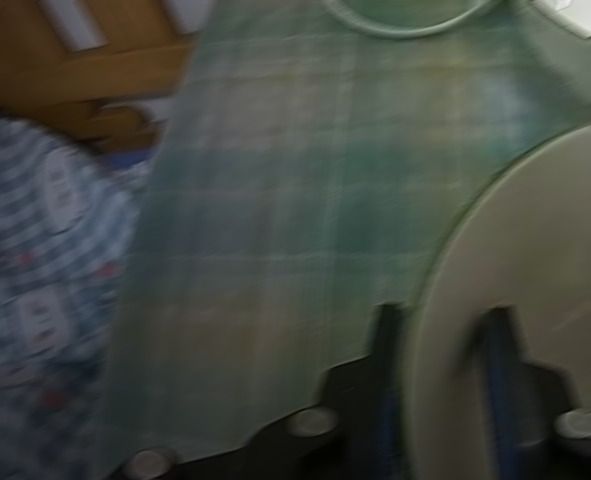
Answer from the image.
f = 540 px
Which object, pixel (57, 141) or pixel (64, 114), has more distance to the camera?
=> Pixel (64, 114) lies farther out.
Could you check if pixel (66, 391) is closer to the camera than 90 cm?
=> yes
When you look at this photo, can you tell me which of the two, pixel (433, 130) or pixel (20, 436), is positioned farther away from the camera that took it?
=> It's pixel (20, 436).
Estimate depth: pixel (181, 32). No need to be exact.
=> 57 cm or so.
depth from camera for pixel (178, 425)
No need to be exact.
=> Approximately 19 cm.
